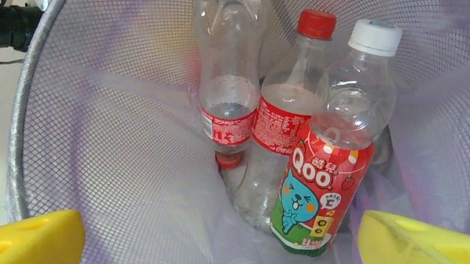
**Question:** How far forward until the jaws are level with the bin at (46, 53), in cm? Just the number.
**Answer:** 13.4

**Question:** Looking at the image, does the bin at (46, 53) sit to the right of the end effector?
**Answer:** no

